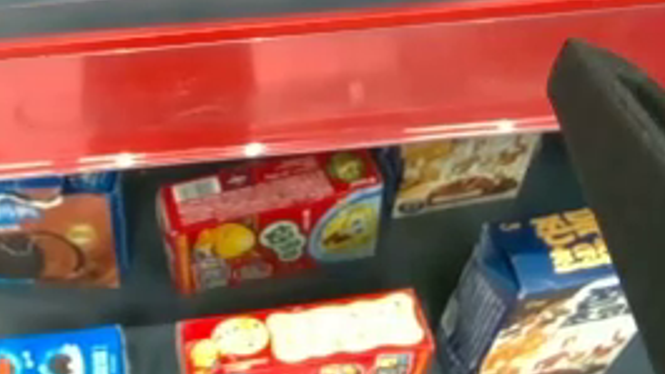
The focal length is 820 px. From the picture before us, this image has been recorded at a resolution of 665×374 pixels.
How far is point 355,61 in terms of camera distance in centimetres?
22.5

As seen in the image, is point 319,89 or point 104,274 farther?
point 104,274

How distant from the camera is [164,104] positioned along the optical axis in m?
0.220

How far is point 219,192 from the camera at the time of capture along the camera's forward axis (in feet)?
1.811

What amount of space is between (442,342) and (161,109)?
0.402 meters

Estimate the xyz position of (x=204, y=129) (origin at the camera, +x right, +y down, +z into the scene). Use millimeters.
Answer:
(-36, -16, 226)

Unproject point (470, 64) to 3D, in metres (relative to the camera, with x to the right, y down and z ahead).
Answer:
(0.037, -0.034, 0.233)

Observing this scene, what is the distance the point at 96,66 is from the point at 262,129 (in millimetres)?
50

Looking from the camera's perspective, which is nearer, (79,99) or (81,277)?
(79,99)

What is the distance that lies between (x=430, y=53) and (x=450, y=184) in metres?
0.416

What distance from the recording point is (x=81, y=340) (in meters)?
0.474

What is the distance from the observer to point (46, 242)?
0.548 meters

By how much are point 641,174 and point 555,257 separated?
37.6 centimetres

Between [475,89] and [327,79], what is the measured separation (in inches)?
1.64

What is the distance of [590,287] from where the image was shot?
0.483m

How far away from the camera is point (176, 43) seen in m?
0.212

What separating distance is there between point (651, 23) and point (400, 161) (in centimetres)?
36.5

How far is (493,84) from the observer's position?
23.7 cm

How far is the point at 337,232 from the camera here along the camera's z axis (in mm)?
593

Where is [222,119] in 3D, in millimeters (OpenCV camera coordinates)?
(-31, -19, 226)

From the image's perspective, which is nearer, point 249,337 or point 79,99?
point 79,99
